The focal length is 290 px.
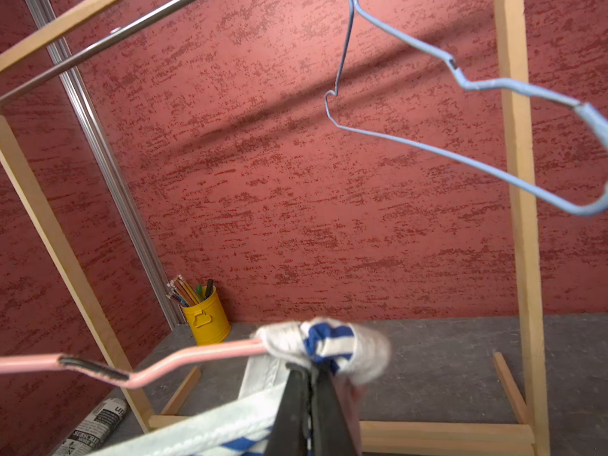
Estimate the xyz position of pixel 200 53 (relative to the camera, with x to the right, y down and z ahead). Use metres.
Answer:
(-0.214, -0.337, 0.581)

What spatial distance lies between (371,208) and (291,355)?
0.51 metres

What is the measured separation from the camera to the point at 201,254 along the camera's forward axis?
804 mm

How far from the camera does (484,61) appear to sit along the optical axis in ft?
1.40

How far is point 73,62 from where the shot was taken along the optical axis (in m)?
0.32

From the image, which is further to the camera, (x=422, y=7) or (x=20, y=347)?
(x=20, y=347)

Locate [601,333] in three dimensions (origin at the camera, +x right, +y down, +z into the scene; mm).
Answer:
(476, 157, 466)

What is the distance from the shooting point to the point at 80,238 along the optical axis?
72.3 cm

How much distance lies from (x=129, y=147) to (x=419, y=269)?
765mm

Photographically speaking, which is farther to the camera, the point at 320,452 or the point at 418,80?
the point at 418,80

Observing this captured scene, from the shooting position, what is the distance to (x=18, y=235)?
618 mm

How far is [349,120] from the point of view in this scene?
52.5 centimetres

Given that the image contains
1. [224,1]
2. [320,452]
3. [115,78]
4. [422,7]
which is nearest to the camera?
[320,452]

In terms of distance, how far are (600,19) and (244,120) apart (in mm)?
573

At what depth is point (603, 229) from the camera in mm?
457

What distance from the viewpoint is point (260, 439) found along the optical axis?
10.8 cm

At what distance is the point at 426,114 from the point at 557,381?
0.42 metres

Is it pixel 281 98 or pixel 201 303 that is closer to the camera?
pixel 281 98

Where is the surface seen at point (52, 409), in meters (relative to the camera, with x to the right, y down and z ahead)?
(-0.544, 0.364, 0.646)

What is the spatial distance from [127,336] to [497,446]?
84.1cm

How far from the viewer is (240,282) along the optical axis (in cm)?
78.7

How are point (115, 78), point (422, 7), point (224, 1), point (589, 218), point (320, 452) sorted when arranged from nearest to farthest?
point (320, 452) → point (422, 7) → point (589, 218) → point (224, 1) → point (115, 78)

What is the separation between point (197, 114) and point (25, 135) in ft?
1.28
